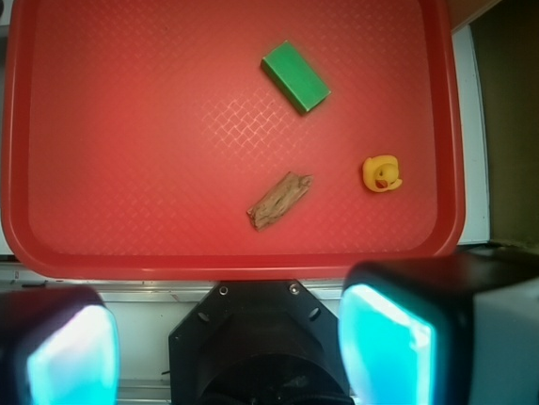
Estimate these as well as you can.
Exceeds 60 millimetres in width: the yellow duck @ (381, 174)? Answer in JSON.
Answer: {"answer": false}
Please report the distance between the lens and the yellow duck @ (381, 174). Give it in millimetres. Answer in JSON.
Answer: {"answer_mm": 265}
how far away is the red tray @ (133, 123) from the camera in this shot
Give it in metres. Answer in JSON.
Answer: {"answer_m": 0.272}
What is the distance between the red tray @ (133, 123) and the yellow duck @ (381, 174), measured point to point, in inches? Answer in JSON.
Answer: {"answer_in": 8.7}
